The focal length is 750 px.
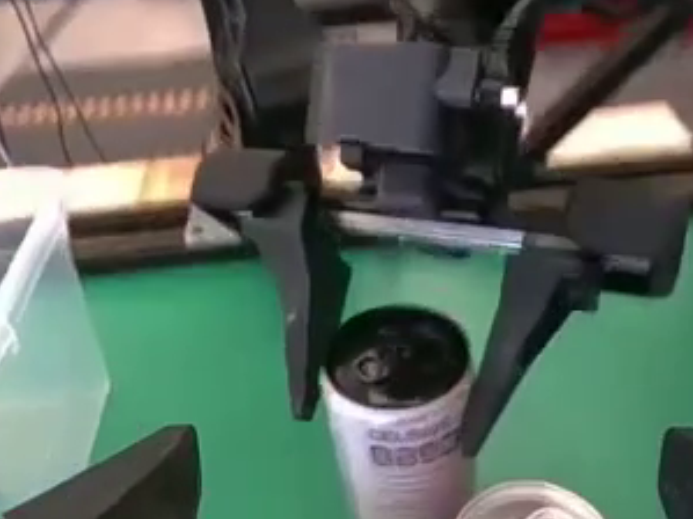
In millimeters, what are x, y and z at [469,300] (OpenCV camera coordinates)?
(87, 29, 528)

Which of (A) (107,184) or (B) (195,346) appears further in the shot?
(A) (107,184)

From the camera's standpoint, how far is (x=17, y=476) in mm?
365

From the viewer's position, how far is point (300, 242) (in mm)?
285

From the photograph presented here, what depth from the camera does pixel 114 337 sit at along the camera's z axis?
0.539 meters

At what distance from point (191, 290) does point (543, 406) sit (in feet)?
0.908

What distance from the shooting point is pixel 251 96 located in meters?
0.506

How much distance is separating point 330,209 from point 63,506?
23.0 cm

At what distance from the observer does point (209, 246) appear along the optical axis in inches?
23.35

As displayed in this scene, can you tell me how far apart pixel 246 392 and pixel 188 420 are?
1.58 inches

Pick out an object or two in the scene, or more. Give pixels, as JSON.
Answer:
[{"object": "clear bin", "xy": [45, 369]}]

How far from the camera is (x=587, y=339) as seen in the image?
485 mm

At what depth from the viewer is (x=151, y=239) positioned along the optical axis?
0.611 meters

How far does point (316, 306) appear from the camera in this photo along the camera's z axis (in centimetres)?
29.1

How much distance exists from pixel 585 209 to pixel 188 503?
0.617ft

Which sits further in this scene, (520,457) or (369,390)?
(520,457)

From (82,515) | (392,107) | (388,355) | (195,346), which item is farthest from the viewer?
(195,346)

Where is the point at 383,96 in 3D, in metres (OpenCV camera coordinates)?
(0.012, -0.050, 0.238)
